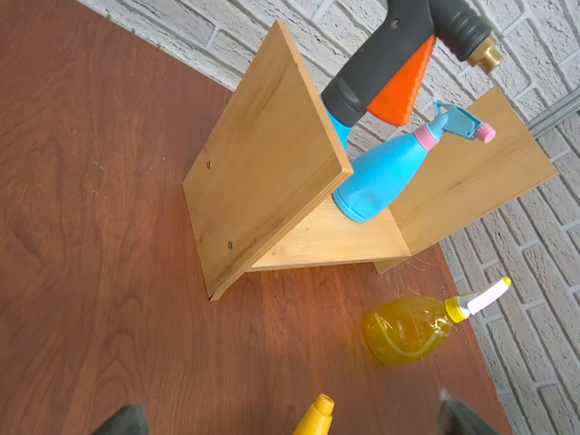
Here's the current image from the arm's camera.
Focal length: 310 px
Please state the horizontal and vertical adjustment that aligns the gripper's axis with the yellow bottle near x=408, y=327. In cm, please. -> 16.3 centimeters to the right, 22.3 centimeters down
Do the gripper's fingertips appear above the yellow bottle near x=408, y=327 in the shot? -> no
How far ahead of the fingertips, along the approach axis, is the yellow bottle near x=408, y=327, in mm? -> ~283 millimeters
